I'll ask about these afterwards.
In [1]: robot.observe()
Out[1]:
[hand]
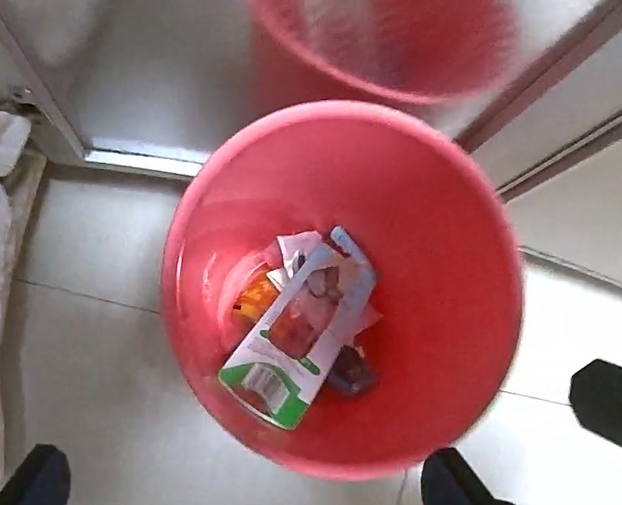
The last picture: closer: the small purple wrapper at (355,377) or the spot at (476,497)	the spot at (476,497)
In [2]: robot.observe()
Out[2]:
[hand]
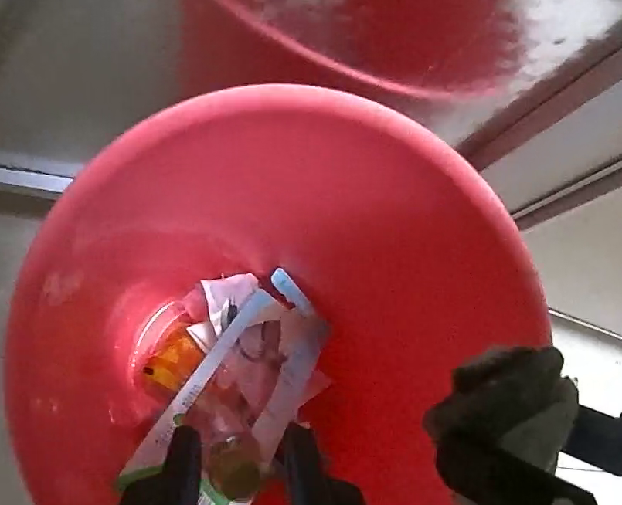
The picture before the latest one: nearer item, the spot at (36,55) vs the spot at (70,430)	the spot at (36,55)
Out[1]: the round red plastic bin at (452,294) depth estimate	308 mm
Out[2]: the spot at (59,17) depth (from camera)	145 mm
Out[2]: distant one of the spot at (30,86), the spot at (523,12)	the spot at (30,86)
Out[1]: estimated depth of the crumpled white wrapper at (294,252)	341 mm
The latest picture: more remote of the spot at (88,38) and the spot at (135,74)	the spot at (135,74)
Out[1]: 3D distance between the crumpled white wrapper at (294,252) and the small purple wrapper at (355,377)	100 mm
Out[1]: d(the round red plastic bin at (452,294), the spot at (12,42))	324 mm
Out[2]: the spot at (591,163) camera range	189 mm
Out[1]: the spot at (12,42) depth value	224 mm
